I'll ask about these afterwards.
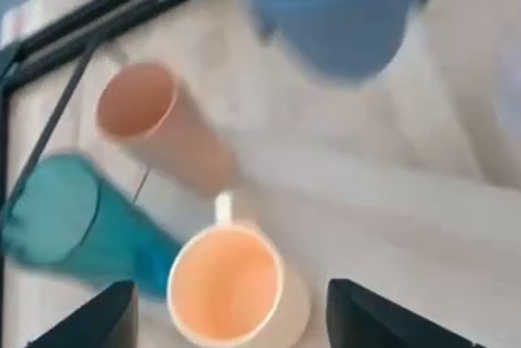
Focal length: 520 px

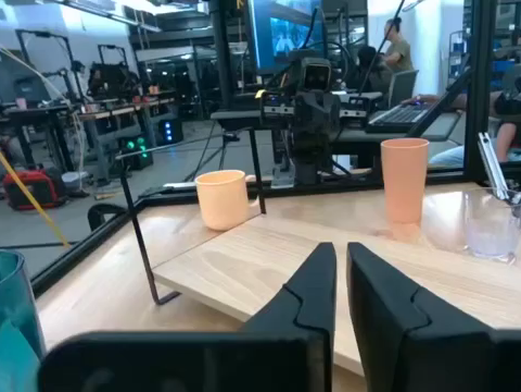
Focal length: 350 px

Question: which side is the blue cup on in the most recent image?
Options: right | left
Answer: left

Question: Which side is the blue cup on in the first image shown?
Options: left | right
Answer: right

